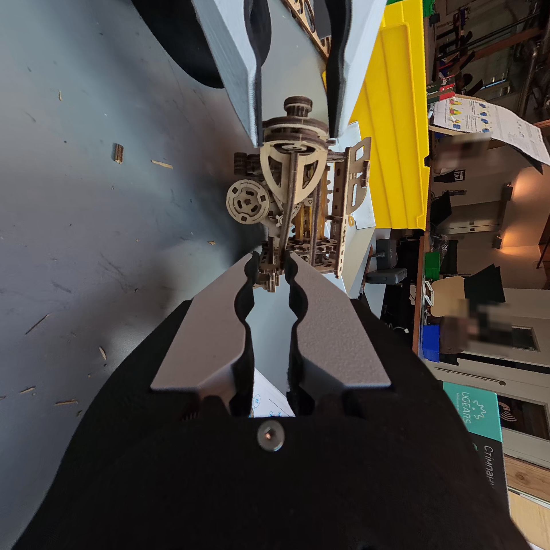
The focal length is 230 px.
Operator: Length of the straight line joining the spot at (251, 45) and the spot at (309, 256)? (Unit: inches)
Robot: 4.0
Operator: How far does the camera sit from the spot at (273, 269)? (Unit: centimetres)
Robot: 14.5
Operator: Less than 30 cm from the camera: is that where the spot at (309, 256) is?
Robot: Yes
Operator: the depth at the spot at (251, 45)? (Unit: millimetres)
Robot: 82
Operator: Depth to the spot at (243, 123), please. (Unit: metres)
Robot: 0.098
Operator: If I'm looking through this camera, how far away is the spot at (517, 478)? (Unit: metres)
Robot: 1.650
